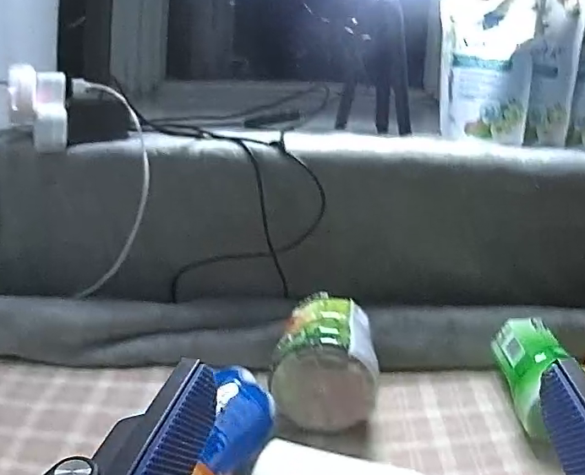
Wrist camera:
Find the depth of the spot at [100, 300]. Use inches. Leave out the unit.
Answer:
19.3
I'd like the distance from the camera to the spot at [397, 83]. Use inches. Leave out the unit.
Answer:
20.8
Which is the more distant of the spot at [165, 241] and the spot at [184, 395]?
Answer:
spot at [165, 241]
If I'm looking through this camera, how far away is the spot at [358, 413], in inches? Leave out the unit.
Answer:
14.8
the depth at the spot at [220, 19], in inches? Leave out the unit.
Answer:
46.0
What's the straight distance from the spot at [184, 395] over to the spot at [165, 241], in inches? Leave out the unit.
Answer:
15.5
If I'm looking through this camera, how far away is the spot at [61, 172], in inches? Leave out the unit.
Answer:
18.3
